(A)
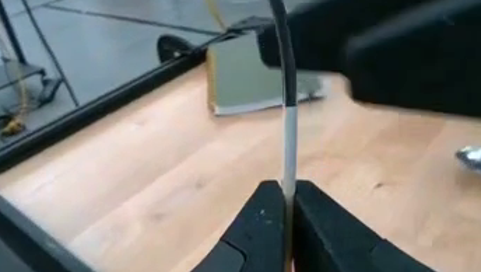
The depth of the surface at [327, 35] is 0.133 m.
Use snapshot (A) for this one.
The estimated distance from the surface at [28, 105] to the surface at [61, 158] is 2.530 m.
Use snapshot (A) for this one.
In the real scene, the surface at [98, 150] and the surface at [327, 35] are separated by 0.405 m, point to point.
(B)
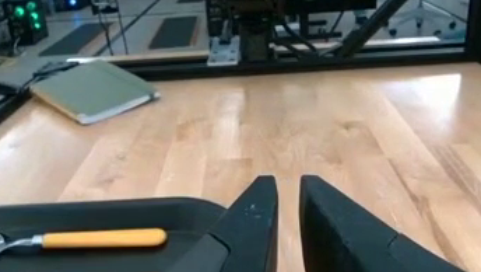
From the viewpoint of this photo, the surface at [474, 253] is 0.336 m away.
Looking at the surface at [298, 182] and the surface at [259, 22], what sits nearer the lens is the surface at [298, 182].
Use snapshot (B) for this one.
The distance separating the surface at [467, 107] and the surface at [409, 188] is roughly 0.223 m.
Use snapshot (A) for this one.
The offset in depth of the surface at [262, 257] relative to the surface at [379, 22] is -0.069 m.
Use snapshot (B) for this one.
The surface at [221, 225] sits 0.080 m from the camera.
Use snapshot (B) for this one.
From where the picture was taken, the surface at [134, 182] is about 0.468 m away.
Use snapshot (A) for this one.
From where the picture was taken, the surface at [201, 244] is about 0.349 m away.
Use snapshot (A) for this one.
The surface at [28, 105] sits 2.758 m from the camera.
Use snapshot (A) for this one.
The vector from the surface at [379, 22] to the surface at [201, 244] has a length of 0.253 m.
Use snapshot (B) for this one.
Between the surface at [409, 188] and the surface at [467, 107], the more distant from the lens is the surface at [467, 107].
